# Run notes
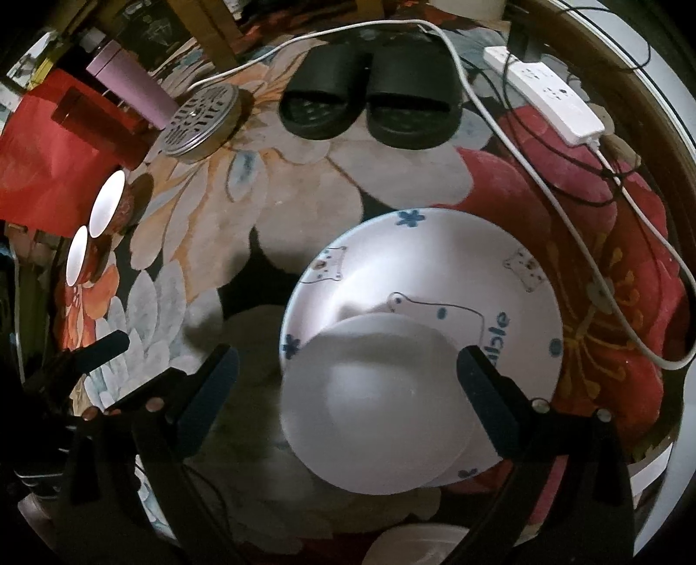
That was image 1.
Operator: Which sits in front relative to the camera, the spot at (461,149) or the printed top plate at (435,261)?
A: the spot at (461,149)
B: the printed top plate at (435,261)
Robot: B
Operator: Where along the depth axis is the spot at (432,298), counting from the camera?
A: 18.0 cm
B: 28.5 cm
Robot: A
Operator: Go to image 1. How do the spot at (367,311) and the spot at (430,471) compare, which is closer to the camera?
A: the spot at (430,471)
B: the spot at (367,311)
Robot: A
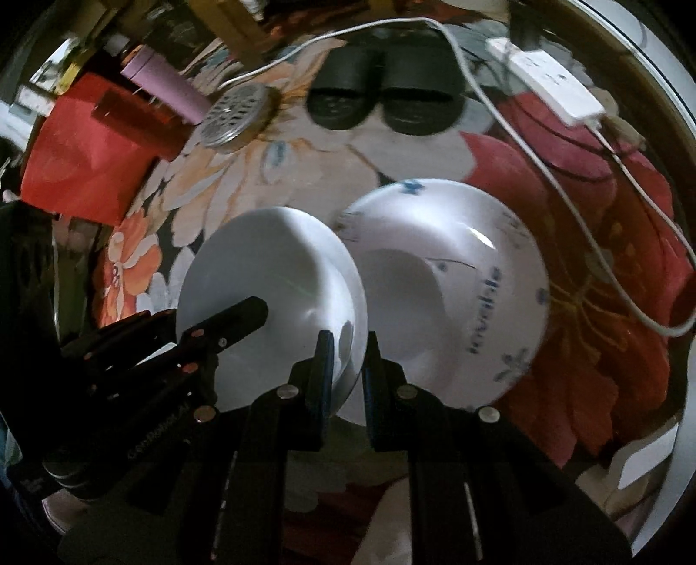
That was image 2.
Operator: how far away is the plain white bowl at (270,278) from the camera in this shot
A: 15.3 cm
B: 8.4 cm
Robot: A
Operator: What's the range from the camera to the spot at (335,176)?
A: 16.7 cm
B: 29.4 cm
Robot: B
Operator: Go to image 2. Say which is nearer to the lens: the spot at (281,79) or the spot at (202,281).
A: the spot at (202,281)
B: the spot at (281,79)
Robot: A
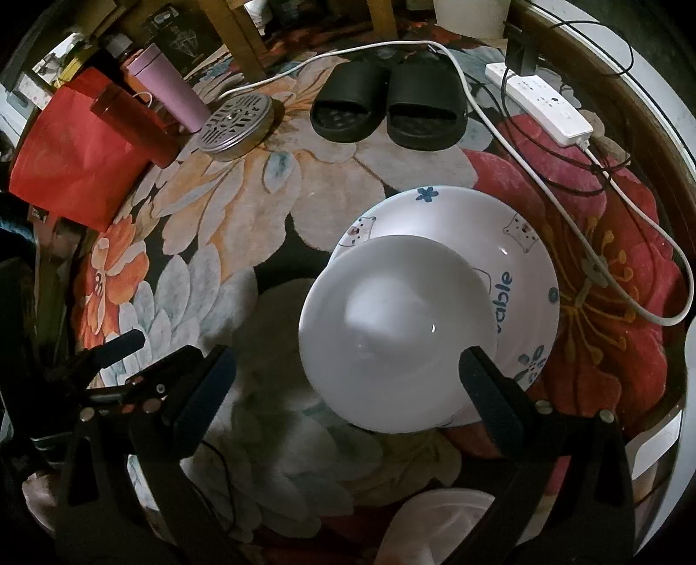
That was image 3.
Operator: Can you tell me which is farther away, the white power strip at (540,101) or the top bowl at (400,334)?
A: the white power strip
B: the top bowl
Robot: A
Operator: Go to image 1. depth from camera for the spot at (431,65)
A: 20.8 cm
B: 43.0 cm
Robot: A
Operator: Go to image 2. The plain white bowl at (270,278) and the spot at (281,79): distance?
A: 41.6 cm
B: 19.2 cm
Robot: A
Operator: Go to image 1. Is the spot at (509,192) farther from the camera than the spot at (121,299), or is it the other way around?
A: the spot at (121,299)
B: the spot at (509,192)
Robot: A
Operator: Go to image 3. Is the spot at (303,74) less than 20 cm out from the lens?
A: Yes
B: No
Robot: B
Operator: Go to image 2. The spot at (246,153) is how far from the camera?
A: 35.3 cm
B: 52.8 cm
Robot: A
